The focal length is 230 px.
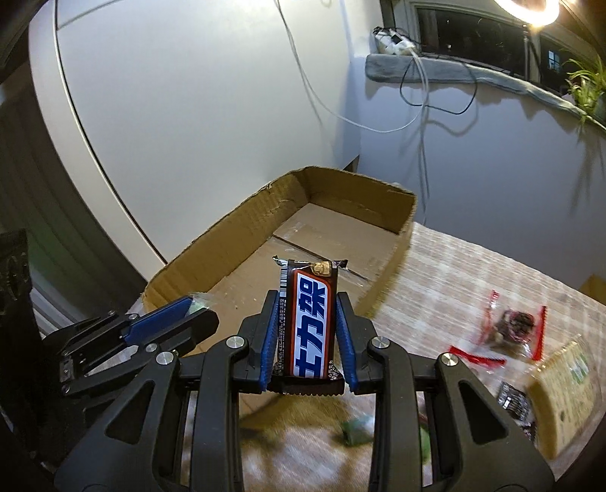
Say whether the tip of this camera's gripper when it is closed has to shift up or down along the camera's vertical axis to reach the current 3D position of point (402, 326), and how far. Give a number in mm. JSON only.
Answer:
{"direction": "down", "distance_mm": 44}

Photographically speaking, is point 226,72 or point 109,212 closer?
point 109,212

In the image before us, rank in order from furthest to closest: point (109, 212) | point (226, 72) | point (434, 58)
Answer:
1. point (434, 58)
2. point (226, 72)
3. point (109, 212)

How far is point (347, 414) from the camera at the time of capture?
0.474 feet

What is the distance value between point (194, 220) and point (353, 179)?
0.24 m

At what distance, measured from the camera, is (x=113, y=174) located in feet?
0.67

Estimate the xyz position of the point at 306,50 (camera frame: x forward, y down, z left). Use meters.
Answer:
(0.372, -0.395, -0.006)

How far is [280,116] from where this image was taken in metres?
0.40

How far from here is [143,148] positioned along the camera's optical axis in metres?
0.23

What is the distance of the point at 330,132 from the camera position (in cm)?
54.2

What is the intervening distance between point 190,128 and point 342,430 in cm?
38.6

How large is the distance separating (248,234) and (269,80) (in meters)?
0.28

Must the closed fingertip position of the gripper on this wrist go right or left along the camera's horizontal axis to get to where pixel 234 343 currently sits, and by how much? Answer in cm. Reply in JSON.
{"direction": "left", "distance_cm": 2.6}

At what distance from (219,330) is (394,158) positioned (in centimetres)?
65.2

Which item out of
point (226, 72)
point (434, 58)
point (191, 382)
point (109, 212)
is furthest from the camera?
point (434, 58)

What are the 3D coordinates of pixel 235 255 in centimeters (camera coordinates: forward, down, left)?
(27.1, 2.0, 8.3)

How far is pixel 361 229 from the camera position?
0.925 ft

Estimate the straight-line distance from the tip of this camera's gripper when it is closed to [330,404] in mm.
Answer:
104

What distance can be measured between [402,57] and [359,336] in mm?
630

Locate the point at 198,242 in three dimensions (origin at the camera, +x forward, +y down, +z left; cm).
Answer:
(23.5, 0.4, 11.5)

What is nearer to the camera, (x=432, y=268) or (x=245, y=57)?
(x=432, y=268)

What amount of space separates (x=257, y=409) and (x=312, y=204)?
0.886 ft

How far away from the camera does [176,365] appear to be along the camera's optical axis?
0.06 m

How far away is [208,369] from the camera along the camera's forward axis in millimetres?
62

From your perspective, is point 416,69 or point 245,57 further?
point 416,69

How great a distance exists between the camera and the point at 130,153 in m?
0.21

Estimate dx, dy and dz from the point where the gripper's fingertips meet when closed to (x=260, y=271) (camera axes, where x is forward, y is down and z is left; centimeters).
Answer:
(13.4, 0.2, 5.2)
